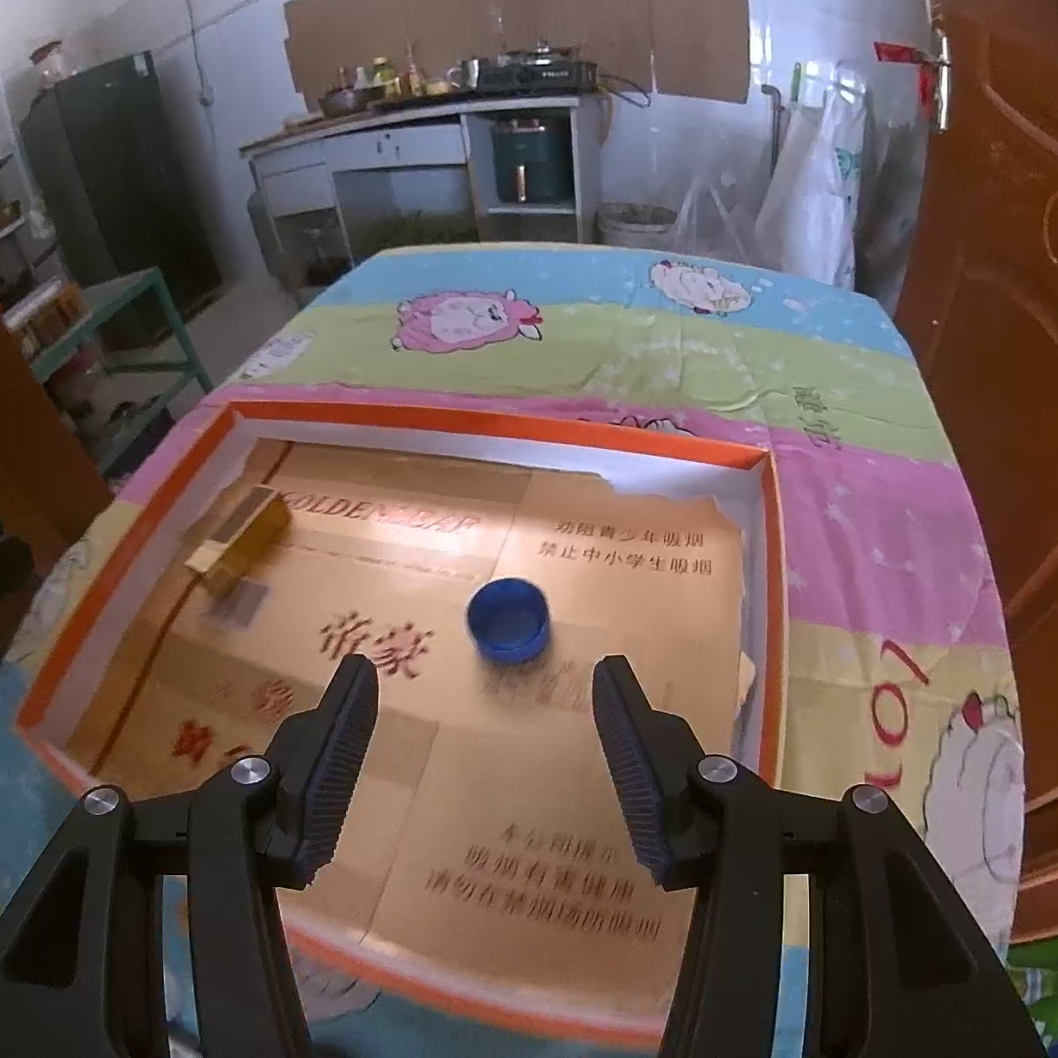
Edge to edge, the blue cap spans 1.2 inches.
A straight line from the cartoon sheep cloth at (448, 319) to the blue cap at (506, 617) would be 11.0 inches long.
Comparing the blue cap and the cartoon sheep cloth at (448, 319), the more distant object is the cartoon sheep cloth.
